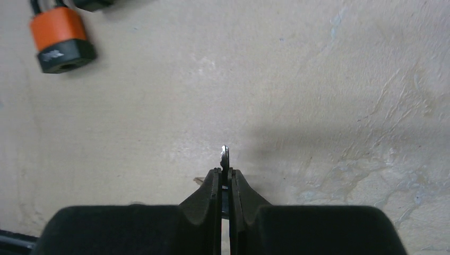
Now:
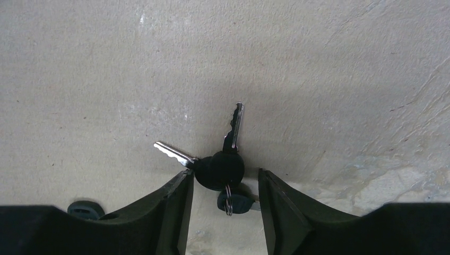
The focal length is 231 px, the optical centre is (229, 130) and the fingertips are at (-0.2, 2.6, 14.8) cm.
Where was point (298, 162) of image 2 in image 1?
[291, 167]
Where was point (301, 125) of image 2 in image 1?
[288, 136]
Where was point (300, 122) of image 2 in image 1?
[287, 134]
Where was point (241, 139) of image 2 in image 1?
[244, 151]
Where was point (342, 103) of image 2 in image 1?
[316, 117]
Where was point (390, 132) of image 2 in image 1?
[362, 138]
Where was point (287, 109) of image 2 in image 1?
[275, 125]
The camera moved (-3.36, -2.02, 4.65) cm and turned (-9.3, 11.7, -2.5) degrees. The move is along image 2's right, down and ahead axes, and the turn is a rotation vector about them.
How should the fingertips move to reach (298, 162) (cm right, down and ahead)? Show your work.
Same point in image 1: (291, 167)
Lens distortion: small
Without the rotation = (291, 167) rotated by (9.3, -11.7, 2.5) degrees = (241, 130)
Parallax in x = 241 - 298 = -57 px
Pixels from centre = 241 - 229 = 12 px
Depth = (focal length × move right - pixels from centre × move ahead) / parallax = (231 × (-3.36) - 12 × 4.65) / (-57) = (-776.16 - 55.8) / (-57) = -831.96 / (-57) = 14.6 cm
Right of the camera = (x - centre x) × depth / focal length = (298 - 229) × 14.6 / 231 = 4.4 cm
Down from the camera = (y - centre y) × depth / focal length = (162 - 130) × 14.6 / 231 = 2.0 cm
Offset = (right, down, depth) - fingertips = (4.4, 2.0, 14.6) - (-0.2, 2.6, 14.8) = (4.6, -0.6, -0.2) cm
Between the fingers? maybe
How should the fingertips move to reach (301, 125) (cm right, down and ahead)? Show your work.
Same point in image 1: (288, 136)
Lens distortion: small
Without the rotation = (288, 136) rotated by (9.3, -11.7, 2.5) degrees = (240, 100)
Parallax in x = 240 - 301 = -61 px
Pixels from centre = 240 - 229 = 11 px
Depth = (focal length × move right - pixels from centre × move ahead) / parallax = (231 × (-3.36) - 11 × 4.65) / (-61) = (-776.16 - 51.15) / (-61) = -827.31 / (-61) = 13.6 cm
Right of the camera = (x - centre x) × depth / focal length = (301 - 229) × 13.6 / 231 = 4.2 cm
Down from the camera = (y - centre y) × depth / focal length = (125 - 130) × 13.6 / 231 = -0.3 cm
Offset = (right, down, depth) - fingertips = (4.2, -0.3, 13.6) - (-0.2, 2.6, 14.8) = (4.4, -2.9, -1.2) cm
Between the fingers? no
